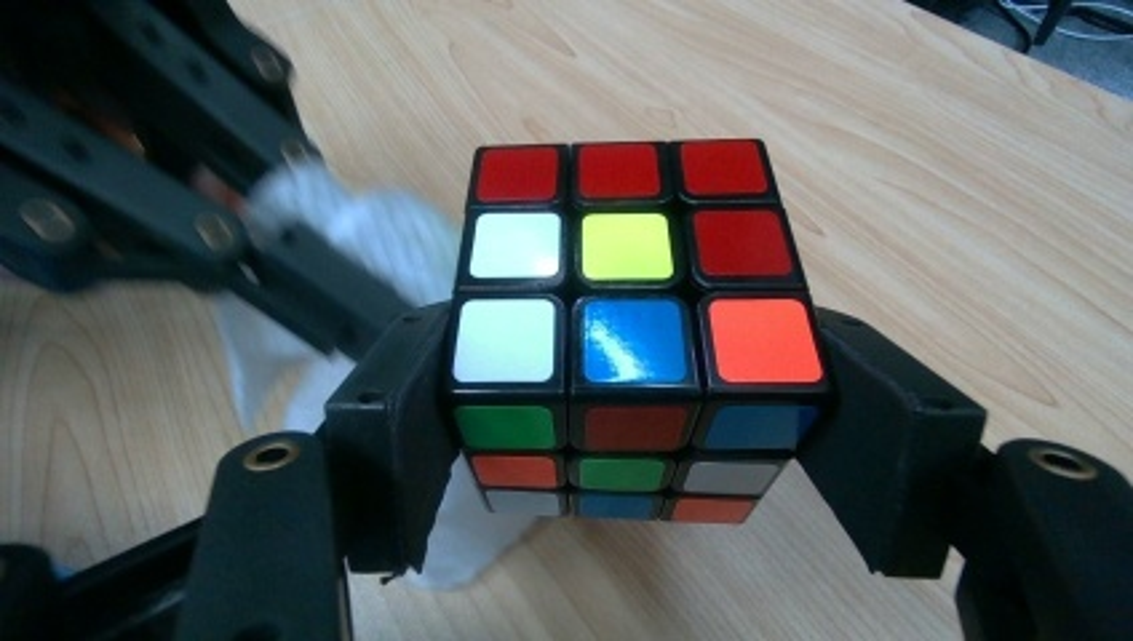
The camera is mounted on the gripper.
<question>With equal real widths, which would appear wider in the image: the wipe or the cube at pixel [629, 308]? Answer in JSON.</question>
<answer>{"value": "the cube"}</answer>
<question>If I nudge the wipe away from the cube at pixel [629, 308], which way does it travel in the photo, left or right? Answer in JSON.</question>
<answer>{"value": "left"}</answer>
<question>A laser rangefinder at the camera fires one pulse that strikes both the cube at pixel [629, 308] and the wipe. Does the reflection off the cube at pixel [629, 308] come back later? Answer in JSON.</question>
<answer>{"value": "no"}</answer>
<question>Putting the wipe into the spot the cube at pixel [629, 308] currently occupies means moving it which way in the image, left or right? Answer in JSON.</question>
<answer>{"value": "right"}</answer>
